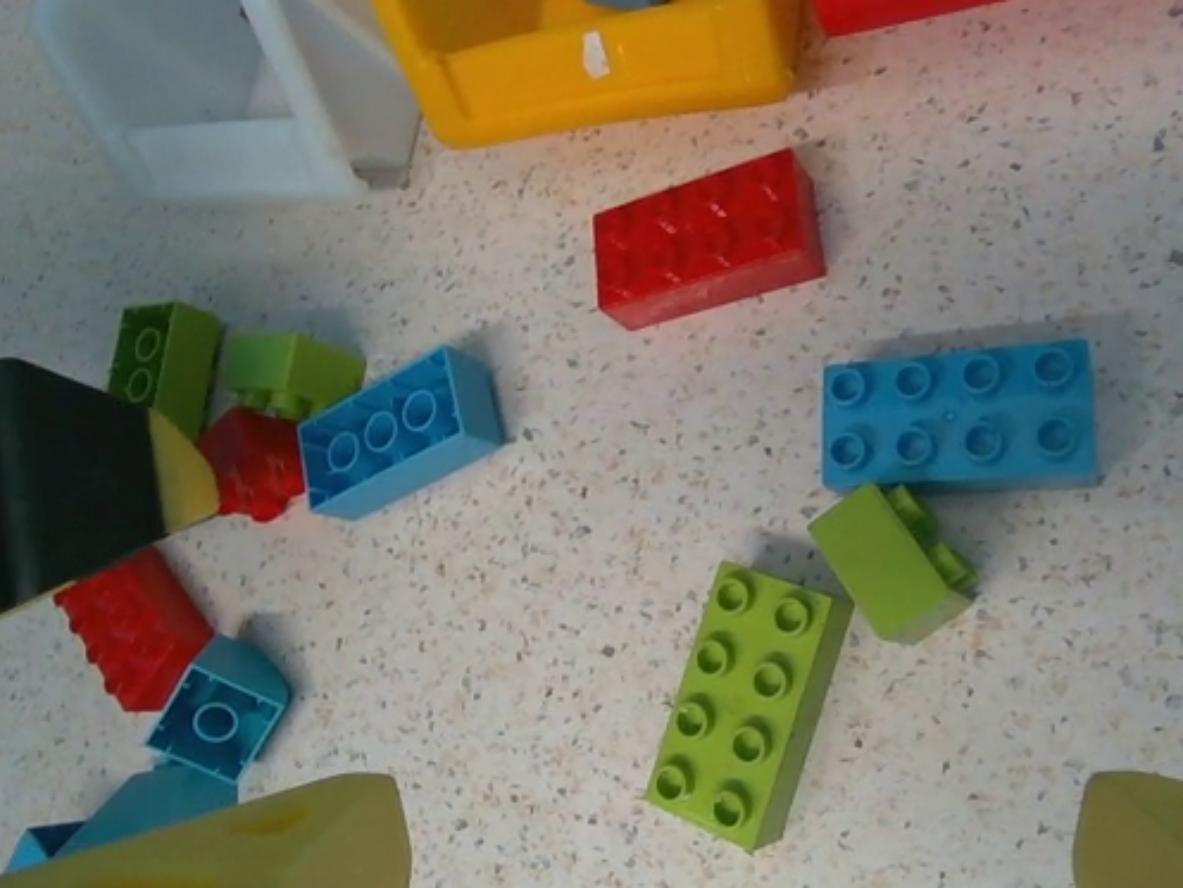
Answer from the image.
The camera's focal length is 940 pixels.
What length does the red two-by-four at (x=708, y=236) have?
[A] 7cm [B] 17cm [C] 10cm

A

5cm wide hole, the red two-by-four at (x=708, y=236) pass or not
[A] Yes [B] No

A

Which sits closer to the camera, the red two-by-four at (x=708, y=236) or the small lime block, in this frame?
[A] the red two-by-four [B] the small lime block

B

Can you estimate how far the small lime block at (x=893, y=560) is from the red two-by-four at (x=708, y=236)?
[A] 11cm [B] 5cm [C] 21cm

A

How far off is the blue two-by-four at (x=960, y=417) from the lime two-by-four at (x=750, y=703)?
[A] 75cm [B] 18cm [C] 36cm [D] 9cm

D

